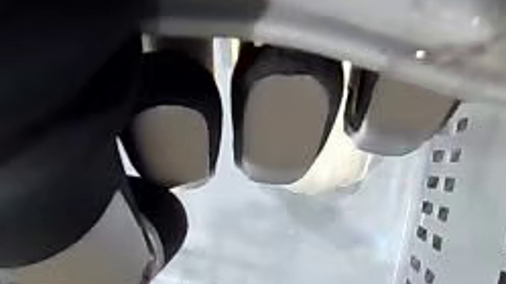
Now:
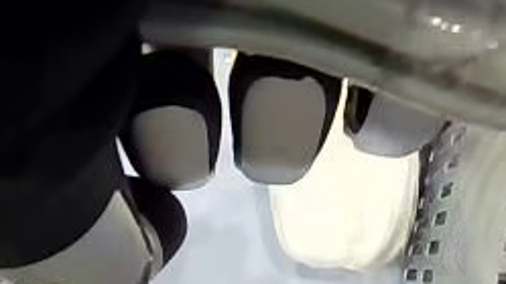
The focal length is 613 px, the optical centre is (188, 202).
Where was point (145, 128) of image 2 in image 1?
on the gripper
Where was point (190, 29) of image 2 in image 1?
on the gripper
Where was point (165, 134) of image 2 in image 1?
on the gripper
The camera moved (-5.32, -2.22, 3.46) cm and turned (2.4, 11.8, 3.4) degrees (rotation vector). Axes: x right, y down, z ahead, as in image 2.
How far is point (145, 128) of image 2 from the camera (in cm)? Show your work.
Same point in image 1: it moves with the camera, so can't triangulate
Estimated depth ~ 10.0 cm
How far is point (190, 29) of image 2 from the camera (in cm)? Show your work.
Same point in image 1: it moves with the camera, so can't triangulate
Estimated depth ~ 6.5 cm
